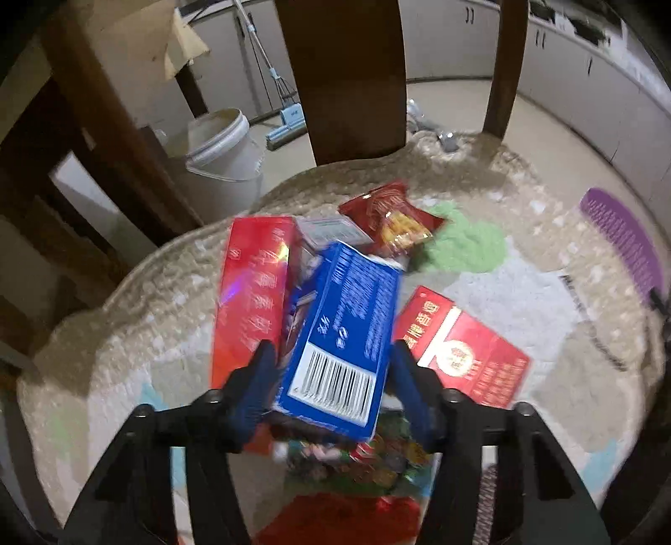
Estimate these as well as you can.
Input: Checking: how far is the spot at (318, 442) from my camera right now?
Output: 12.2 cm or so.
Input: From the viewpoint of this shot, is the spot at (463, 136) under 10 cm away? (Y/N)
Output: N.
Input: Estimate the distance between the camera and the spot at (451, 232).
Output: It's roughly 20.1 cm from the lens.
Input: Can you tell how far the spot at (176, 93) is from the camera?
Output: Depth: 81.6 cm.
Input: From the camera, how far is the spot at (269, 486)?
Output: Roughly 12.2 cm from the viewpoint.
